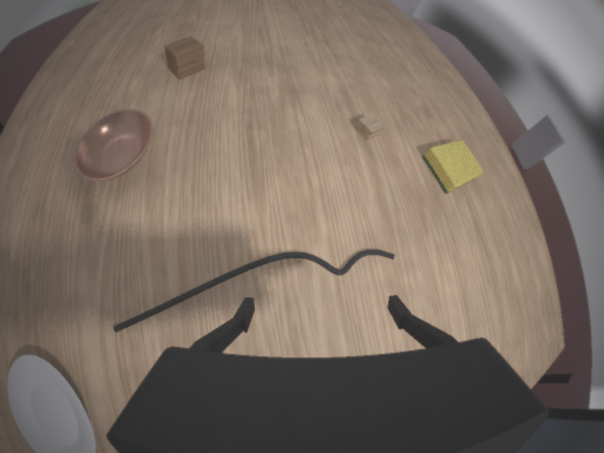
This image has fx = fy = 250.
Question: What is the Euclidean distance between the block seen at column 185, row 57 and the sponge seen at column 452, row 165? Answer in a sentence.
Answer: Taking depth into account, the block seen at column 185, row 57 and the sponge seen at column 452, row 165 are 43.4 centimeters apart.

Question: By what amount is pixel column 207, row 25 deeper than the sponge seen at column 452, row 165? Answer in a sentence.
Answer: The additional distance from the camera to pixel column 207, row 25, beyond the sponge seen at column 452, row 165, is 5.3 centimeters.

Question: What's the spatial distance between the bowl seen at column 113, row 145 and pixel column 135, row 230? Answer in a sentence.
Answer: The actual distance between the bowl seen at column 113, row 145 and pixel column 135, row 230 is close to 12.7 centimeters.

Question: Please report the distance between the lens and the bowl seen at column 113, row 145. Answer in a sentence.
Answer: In this image, the depth of the bowl seen at column 113, row 145 is roughly 25.0 centimeters.

